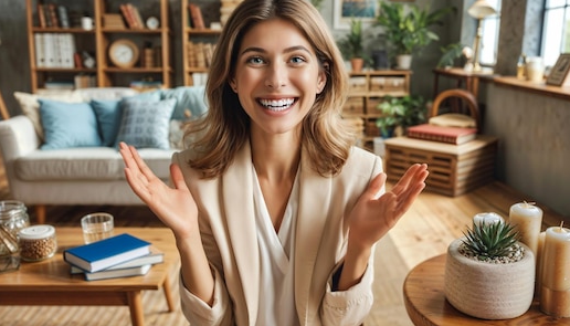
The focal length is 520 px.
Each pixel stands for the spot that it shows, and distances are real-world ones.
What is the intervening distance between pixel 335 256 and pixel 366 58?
4463 millimetres

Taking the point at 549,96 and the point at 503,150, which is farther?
the point at 503,150

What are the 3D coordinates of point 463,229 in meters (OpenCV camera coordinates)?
(1.06, 0.39, 3.06)

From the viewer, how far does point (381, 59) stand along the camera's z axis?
541 centimetres

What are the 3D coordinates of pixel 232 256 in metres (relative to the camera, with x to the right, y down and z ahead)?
(-0.11, 0.20, 1.13)

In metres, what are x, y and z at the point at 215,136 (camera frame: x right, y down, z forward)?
(-0.16, -0.06, 1.21)

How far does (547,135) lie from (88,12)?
4.69 metres

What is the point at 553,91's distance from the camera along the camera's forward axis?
9.98ft

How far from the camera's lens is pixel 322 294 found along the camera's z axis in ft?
3.72

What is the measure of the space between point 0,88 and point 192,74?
2.31 meters

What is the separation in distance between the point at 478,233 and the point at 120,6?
16.6 ft

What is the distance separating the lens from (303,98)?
109cm

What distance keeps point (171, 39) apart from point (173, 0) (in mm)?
417

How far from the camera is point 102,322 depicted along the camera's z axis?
6.99 feet

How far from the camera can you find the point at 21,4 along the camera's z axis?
5.68m

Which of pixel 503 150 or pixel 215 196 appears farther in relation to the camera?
pixel 503 150

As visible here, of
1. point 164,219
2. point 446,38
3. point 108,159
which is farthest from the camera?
point 446,38

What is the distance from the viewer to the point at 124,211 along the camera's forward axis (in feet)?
11.3

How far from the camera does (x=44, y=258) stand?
177 centimetres

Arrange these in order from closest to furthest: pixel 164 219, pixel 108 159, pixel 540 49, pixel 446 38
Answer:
pixel 164 219, pixel 108 159, pixel 540 49, pixel 446 38

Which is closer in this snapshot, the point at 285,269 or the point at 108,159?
the point at 285,269

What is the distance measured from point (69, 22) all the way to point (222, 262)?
16.5 feet

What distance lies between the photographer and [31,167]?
301cm
